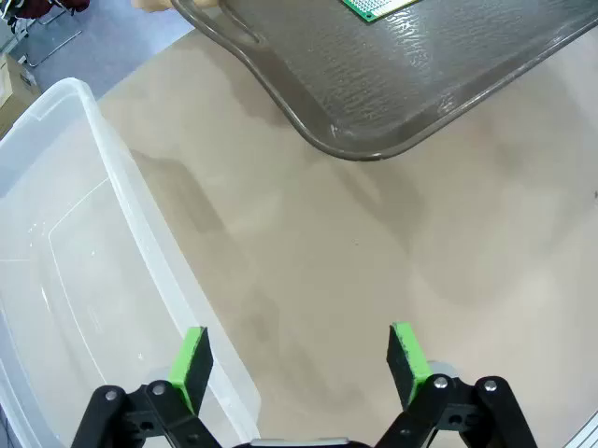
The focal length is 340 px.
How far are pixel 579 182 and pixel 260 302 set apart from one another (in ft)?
1.050

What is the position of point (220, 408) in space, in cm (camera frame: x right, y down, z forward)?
(-6.6, 14.9, 24.7)

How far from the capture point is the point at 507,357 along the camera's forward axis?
228mm

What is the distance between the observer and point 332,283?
0.842ft

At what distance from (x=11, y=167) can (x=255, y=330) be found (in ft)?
0.924

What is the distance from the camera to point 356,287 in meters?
0.254

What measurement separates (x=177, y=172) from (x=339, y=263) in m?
0.165

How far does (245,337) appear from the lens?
0.256 m

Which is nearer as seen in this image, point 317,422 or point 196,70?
point 317,422

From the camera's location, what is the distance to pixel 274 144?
283 millimetres

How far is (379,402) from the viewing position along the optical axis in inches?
9.24

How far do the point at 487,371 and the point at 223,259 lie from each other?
0.237 m

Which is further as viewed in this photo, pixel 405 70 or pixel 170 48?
pixel 170 48

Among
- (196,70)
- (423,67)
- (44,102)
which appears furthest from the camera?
(196,70)

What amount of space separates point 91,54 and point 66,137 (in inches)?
68.10

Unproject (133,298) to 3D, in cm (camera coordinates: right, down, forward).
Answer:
(-14.9, 6.3, 27.2)

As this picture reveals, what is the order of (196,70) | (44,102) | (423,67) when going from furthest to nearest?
(196,70), (423,67), (44,102)

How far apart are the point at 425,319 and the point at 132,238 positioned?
261 millimetres

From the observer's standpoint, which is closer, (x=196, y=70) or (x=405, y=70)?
(x=405, y=70)

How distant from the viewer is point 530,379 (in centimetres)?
22.1

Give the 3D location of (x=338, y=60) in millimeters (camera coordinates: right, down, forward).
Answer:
(36, -158, 289)

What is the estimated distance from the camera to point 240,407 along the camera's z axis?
156 mm

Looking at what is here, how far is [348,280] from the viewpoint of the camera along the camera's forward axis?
0.838 ft
